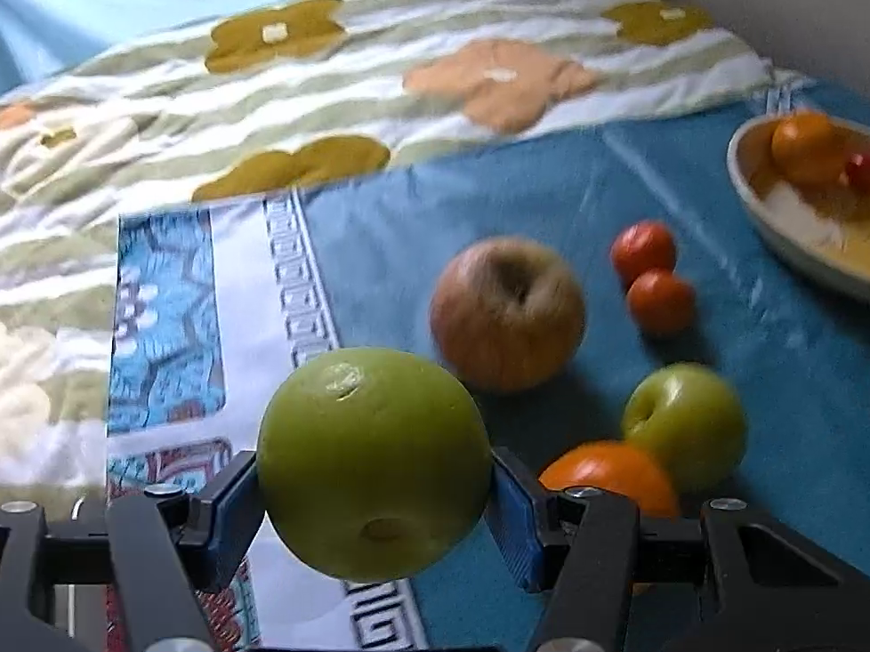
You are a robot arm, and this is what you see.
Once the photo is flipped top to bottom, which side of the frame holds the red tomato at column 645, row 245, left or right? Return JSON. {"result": "right"}
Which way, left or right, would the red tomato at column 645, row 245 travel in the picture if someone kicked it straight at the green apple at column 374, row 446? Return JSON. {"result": "left"}
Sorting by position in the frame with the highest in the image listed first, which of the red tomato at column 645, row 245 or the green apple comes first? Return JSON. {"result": "the red tomato"}
